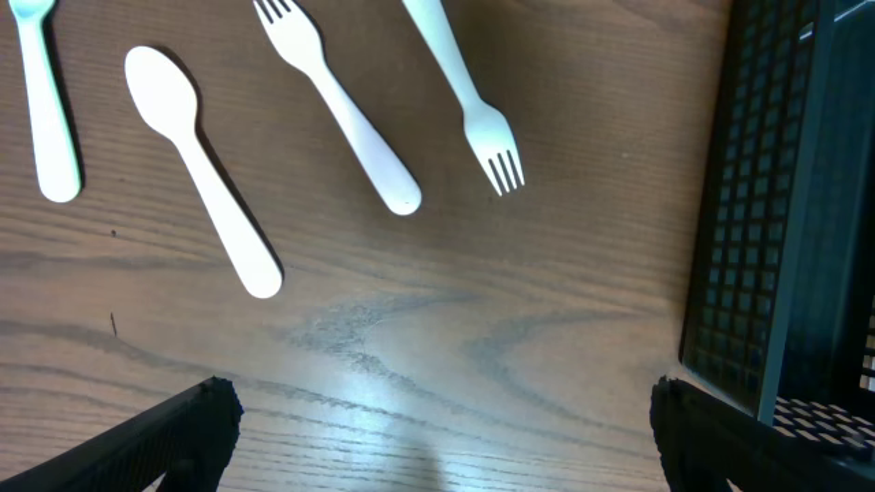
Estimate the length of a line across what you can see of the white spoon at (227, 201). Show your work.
Actual span ≈ 16.6 cm
Edge pixels: (135, 47), (279, 288)
Span in pixels = √((279 − 135)² + (288 − 47)²) = 281 px
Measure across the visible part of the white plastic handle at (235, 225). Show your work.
Actual span ≈ 10.7 cm
Edge pixels: (190, 135), (270, 295)
Span in pixels = √((270 − 190)² + (295 − 135)²) = 179 px
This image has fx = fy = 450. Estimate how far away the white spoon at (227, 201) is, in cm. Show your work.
Distance from the camera = focal length × actual span / span in pixels = 450 × 16.6 / 281 = 26.6 cm
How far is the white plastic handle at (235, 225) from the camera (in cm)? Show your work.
Distance from the camera = focal length × actual span / span in pixels = 450 × 10.7 / 179 = 26.9 cm
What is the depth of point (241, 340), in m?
0.267
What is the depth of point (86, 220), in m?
0.262
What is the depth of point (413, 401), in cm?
27.2
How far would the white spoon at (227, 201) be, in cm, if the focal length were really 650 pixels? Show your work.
Distance from the camera = focal length × actual span / span in pixels = 650 × 16.6 / 281 = 38.4 cm
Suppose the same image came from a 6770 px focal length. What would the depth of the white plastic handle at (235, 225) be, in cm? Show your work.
Distance from the camera = focal length × actual span / span in pixels = 6770 × 10.7 / 179 = 404.7 cm
